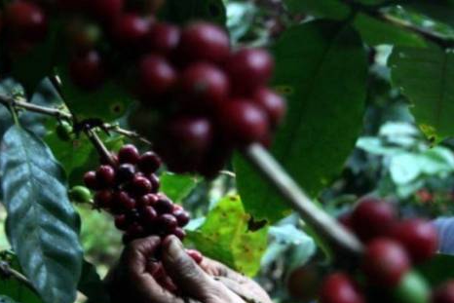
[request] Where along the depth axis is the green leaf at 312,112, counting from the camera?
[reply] 485 millimetres from the camera.
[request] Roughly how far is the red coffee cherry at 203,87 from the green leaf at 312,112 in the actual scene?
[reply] I'd say 188 millimetres.
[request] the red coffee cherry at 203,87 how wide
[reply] Something like 14 millimetres.
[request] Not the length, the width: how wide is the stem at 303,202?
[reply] Maybe 5 millimetres.
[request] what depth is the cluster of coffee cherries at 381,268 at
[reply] The camera is 291 millimetres from the cluster of coffee cherries at 381,268.
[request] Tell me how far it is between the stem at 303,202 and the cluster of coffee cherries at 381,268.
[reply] That's roughly 29 millimetres.
